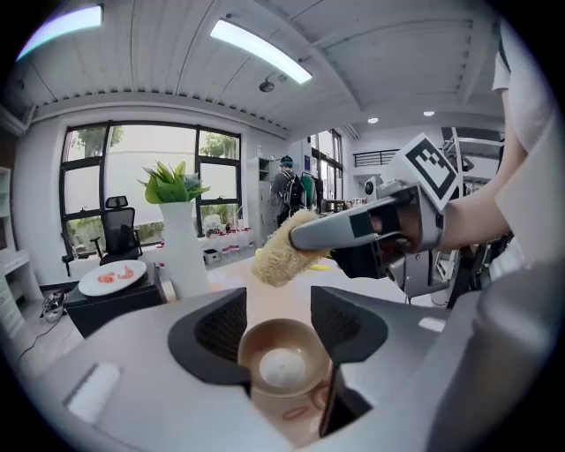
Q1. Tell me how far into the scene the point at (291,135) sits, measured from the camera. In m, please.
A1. 3.2 m

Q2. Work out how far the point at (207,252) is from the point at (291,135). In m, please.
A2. 3.4 m

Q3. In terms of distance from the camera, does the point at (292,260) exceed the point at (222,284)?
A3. No

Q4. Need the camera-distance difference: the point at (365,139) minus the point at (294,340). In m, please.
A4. 5.6 m

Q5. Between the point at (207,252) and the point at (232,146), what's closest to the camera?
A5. The point at (207,252)

